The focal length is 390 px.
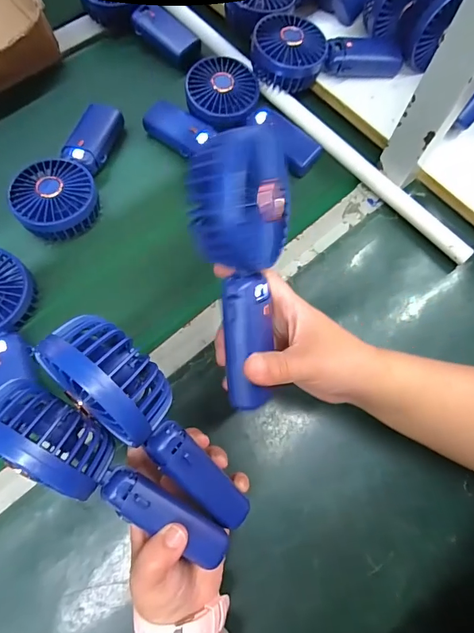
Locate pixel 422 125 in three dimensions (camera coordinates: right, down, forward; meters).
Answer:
(0.174, -0.179, 0.367)

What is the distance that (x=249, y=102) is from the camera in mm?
463

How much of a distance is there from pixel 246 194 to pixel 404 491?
1.001 feet

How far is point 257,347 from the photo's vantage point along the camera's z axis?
0.903ft

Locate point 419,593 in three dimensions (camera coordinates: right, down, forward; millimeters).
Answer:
(157, 238, 340)

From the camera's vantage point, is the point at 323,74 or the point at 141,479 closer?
the point at 141,479

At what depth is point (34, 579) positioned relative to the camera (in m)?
0.325

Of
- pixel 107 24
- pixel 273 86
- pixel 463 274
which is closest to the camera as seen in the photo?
pixel 463 274

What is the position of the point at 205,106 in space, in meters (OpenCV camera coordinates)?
(-0.037, -0.246, 0.459)

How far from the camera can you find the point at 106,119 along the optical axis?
0.461m

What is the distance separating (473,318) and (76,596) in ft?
1.498

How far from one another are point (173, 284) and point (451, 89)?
1.064 ft

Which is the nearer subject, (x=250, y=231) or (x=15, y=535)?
(x=250, y=231)

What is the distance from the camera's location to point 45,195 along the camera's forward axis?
16.08 inches

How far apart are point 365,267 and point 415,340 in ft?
0.301

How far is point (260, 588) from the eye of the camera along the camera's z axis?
0.340 meters

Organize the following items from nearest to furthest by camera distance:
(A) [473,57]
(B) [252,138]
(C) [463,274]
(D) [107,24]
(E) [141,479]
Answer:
(B) [252,138]
(E) [141,479]
(A) [473,57]
(C) [463,274]
(D) [107,24]

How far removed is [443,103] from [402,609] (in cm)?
43.4

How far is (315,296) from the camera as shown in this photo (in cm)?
41.5

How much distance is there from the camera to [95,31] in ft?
1.744

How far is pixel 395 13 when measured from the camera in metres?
0.451

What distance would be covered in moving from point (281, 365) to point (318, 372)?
0.029 m

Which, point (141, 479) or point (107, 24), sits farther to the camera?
point (107, 24)
